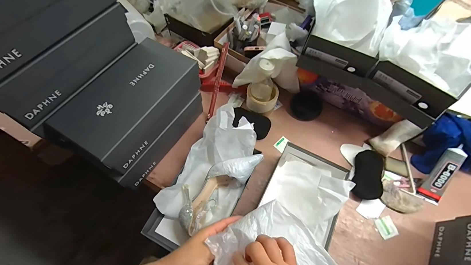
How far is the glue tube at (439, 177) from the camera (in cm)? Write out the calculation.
Edges: (462, 145), (425, 197)
True size ≈ 15.7 cm
Apparent size = √((462 − 425)² + (197 − 145)²) = 64 px
Focal length ≈ 220 px
Depth = focal length × true size ÷ apparent size = 220 × 15.7 ÷ 64 = 54.0 cm
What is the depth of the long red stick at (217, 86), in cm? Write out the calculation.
Edges: (226, 42), (208, 120)
True size ≈ 24.3 cm
Apparent size = √((226 − 208)² + (120 − 42)²) = 80 px
Depth = focal length × true size ÷ apparent size = 220 × 24.3 ÷ 80 = 66.8 cm
